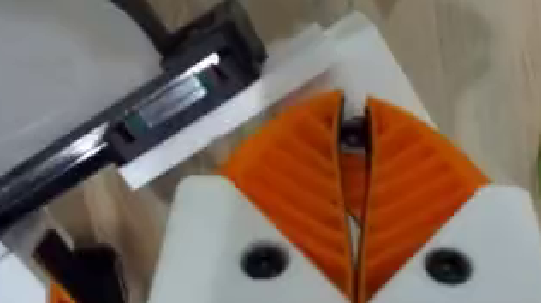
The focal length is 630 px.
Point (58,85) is 20.6cm above the table.
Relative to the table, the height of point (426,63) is 0.0cm.
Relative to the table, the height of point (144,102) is 18.9cm.
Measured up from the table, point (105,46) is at 19.9cm.
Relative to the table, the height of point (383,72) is 17.0cm.
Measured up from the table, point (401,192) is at 23.3cm.
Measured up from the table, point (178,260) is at 25.6cm.
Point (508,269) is 25.8cm above the table.
